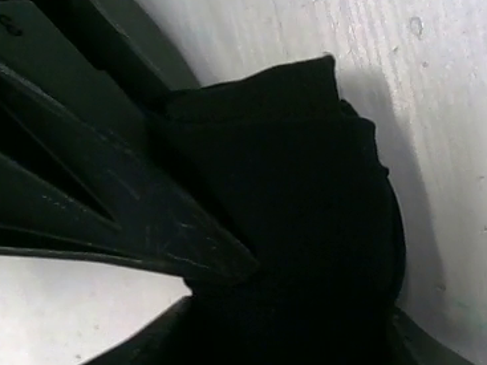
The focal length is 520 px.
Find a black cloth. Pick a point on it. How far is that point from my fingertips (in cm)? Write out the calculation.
Where the fingertips would meet: at (289, 303), depth ≈ 14.8 cm
Black cloth: at (278, 157), depth ≈ 12.0 cm
Ahead = object depth − fingertip depth = 12.0 − 14.8 = -2.8 cm
Right of the fingertips ≈ -0.1 cm
Down from the fingertips ≈ -3.8 cm
Total distance = √(ahead² + right² + down²) = √((-2.8)² + (-0.1)² + (-3.8)²) = 4.7 cm
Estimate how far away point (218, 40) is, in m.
0.150
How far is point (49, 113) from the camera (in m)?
0.114
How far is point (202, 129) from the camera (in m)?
0.119
